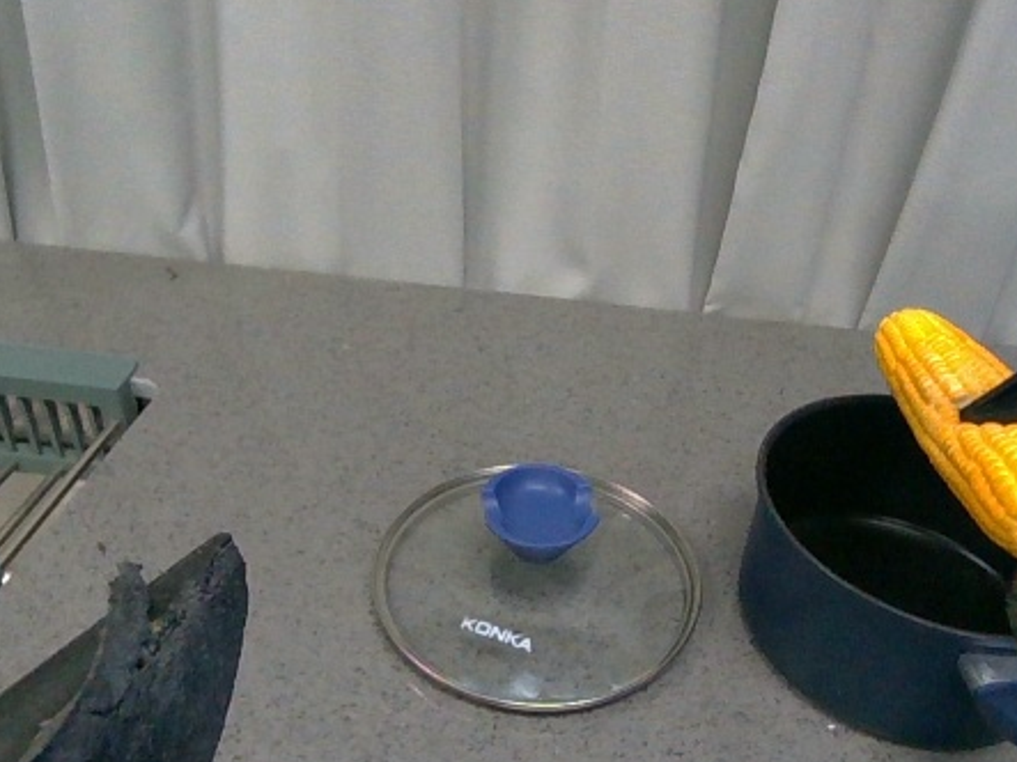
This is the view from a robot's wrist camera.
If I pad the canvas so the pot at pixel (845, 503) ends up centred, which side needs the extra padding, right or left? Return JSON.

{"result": "right"}

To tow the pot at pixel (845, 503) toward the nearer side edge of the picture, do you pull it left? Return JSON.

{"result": "no"}

